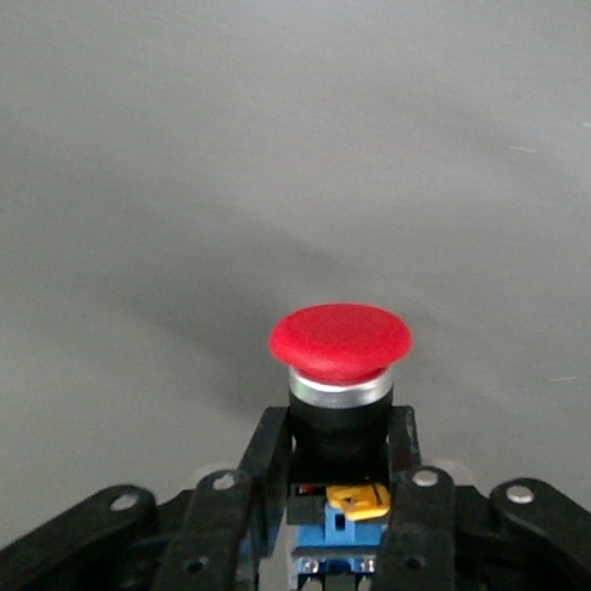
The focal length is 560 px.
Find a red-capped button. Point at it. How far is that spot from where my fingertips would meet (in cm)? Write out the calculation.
Where the fingertips would meet: at (340, 463), depth ~ 16.4 cm
Red-capped button: at (339, 344), depth ~ 13.5 cm
Ahead = object depth - fingertip depth = 13.5 - 16.4 = -2.9 cm
Right of the fingertips ~ 0.2 cm
Down from the fingertips ~ -4.0 cm
Distance = sqrt(ahead**2 + right**2 + down**2) = sqrt((-2.9)**2 + 0.2**2 + (-4.0)**2) = 4.9 cm
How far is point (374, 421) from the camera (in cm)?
13.9
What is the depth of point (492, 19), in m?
0.18
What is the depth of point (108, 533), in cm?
10.1
